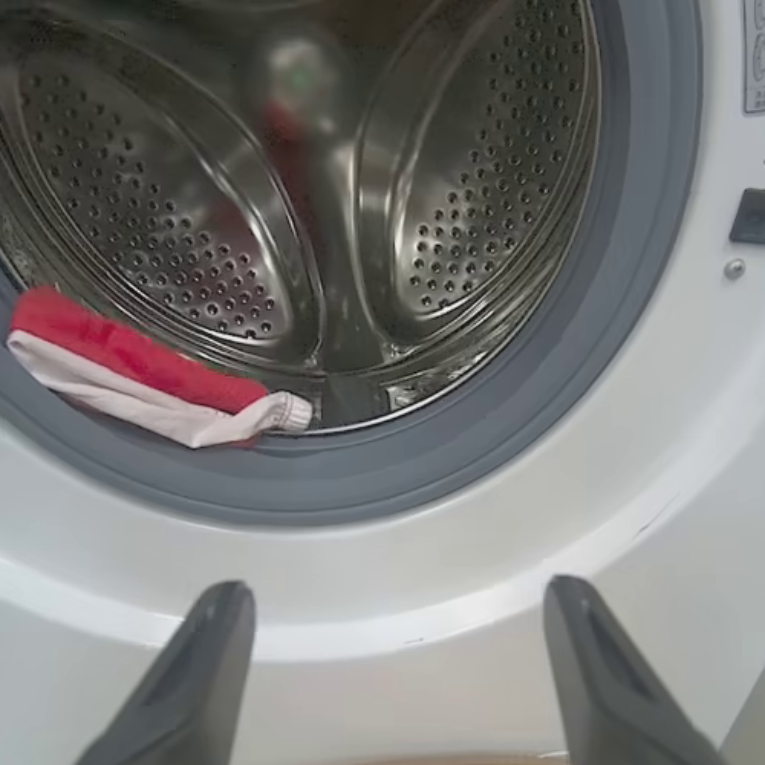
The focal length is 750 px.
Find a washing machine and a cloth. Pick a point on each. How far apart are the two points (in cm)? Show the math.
Washing machine: at (331, 170), depth: about 57.5 cm
Cloth: at (86, 354), depth: about 36.8 cm
Difference in the image plane: about 20.6 cm
Depth difference = 57.5 - 36.8 = 20.7 cm
Distance = sqrt(difference in the image plane^2 + depth difference^2) = sqrt(20.6^2 + 20.7^2) = 29.2 cm
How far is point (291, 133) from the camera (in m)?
0.555
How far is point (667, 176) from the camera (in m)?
0.304
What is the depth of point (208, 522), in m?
0.390
